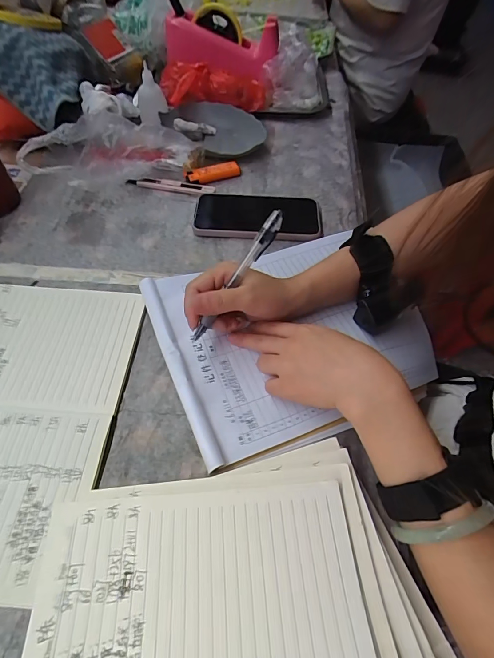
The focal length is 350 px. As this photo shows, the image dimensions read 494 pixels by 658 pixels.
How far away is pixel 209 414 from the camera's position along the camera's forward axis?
30.9 cm

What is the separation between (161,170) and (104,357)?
0.29 meters

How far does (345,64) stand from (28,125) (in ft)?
3.05

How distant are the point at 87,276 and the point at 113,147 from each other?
182 mm

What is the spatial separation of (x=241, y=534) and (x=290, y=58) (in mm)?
674

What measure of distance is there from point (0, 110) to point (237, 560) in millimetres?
650

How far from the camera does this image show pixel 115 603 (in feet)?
0.69

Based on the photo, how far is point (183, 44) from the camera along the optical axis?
61.5cm

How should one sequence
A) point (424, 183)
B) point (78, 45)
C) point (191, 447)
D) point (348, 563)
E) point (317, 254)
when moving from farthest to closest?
point (424, 183)
point (78, 45)
point (317, 254)
point (191, 447)
point (348, 563)

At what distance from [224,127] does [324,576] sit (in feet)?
2.01

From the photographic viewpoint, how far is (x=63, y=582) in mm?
217

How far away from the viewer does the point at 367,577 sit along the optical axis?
0.743 ft

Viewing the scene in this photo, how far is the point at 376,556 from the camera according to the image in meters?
0.24

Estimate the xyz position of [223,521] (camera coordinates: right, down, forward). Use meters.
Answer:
(-0.016, 0.130, 0.239)

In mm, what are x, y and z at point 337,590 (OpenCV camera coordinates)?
(56, 163, 220)

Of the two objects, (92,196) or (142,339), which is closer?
(142,339)

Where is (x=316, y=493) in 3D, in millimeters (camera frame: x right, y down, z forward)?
(48, 115, 247)

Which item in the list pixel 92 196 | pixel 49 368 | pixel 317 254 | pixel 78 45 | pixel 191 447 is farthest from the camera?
pixel 78 45

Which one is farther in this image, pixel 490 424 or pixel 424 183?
pixel 424 183

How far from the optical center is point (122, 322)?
37.3cm

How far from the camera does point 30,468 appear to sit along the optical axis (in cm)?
28.7

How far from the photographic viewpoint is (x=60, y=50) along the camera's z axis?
526mm

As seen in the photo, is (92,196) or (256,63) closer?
(92,196)
